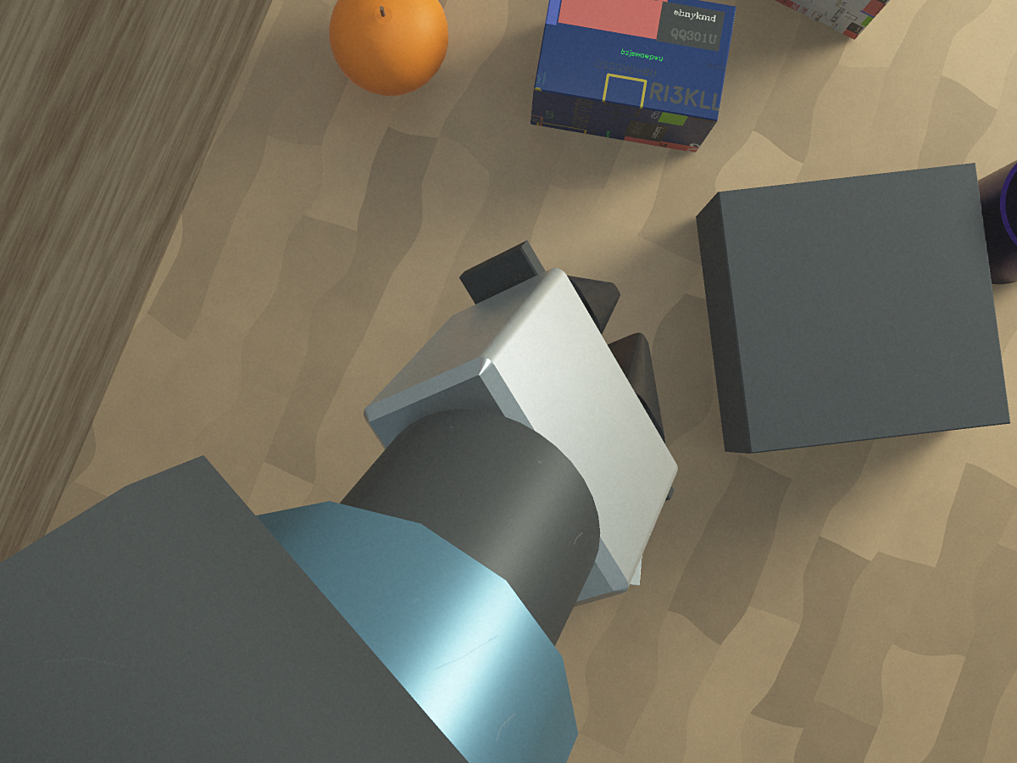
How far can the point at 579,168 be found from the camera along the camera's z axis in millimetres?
724

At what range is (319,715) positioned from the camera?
0.500ft

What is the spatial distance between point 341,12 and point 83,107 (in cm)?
110.9

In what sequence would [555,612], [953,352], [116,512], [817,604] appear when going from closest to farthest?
[116,512], [555,612], [953,352], [817,604]

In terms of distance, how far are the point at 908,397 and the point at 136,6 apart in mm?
1374

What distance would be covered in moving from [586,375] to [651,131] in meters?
0.425

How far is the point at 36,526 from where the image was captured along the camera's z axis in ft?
5.278

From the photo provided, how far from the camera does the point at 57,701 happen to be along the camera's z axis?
0.133m

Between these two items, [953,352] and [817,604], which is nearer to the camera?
[953,352]

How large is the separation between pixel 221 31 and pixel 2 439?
66.1 centimetres

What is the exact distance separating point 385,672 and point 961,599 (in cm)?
62.4

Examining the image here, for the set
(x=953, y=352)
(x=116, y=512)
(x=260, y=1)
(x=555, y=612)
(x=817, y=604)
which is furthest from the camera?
(x=260, y=1)

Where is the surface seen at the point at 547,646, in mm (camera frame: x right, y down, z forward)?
(7, 49, 210)

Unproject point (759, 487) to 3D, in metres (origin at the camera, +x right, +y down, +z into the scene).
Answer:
(0.158, 0.066, 0.715)

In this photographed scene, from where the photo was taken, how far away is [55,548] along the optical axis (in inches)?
5.63

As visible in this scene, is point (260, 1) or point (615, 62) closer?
point (615, 62)

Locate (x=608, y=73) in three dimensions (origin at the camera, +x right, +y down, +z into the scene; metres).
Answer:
(0.057, -0.176, 0.652)

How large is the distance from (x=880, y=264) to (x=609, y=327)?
16.7 cm

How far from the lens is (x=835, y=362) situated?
644 millimetres

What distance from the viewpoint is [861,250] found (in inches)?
25.46

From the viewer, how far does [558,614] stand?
24.5cm

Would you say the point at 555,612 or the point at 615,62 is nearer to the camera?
the point at 555,612

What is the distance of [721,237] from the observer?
65.3 centimetres
